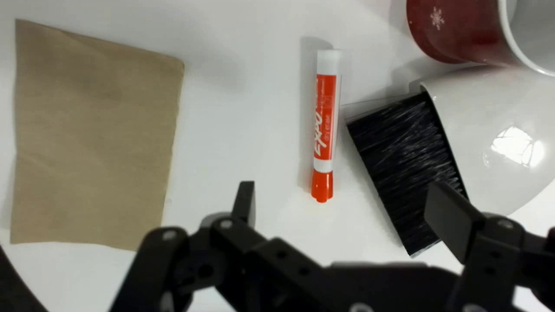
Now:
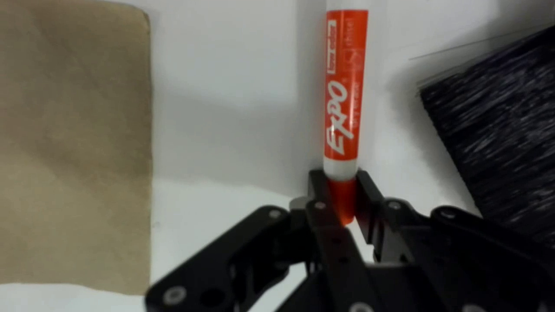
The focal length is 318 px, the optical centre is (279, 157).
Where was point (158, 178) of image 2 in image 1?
[175, 168]
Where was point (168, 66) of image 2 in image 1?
[192, 96]
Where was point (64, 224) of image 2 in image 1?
[101, 198]
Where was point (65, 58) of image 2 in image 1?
[123, 86]
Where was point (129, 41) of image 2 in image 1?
[168, 79]
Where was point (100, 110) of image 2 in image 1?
[141, 121]
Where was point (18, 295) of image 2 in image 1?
[52, 252]
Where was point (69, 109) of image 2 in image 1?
[119, 118]
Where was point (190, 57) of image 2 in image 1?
[207, 92]
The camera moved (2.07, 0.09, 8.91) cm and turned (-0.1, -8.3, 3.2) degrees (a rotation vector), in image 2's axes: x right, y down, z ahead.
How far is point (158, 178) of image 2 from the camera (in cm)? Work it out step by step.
Match in image 1: (175, 168)
Lens distortion: small
Without the rotation = (175, 168) rotated by (0.1, 8.3, -3.2) degrees = (225, 171)
Disparity in x = 225 - 158 = 67 px
Pixels from centre = 225 - 279 = -54 px
Depth = (focal length × move right - pixels from centre × move ahead) / disparity = (318 × 2.07 - (-54) × 8.91) / 67 = (658.26 - (-481.14)) / 67 = 1139.4 / 67 = 17.0 cm
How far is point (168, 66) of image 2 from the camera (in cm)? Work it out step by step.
Match in image 1: (192, 96)
Lens distortion: small
Without the rotation = (192, 96) rotated by (0.1, 8.3, -3.2) degrees = (237, 101)
Disparity in x = 237 - 168 = 69 px
Pixels from centre = 237 - 279 = -42 px
Depth = (focal length × move right - pixels from centre × move ahead) / disparity = (318 × 2.07 - (-42) × 8.91) / 69 = (658.26 - (-374.22)) / 69 = 1032.48 / 69 = 15.0 cm
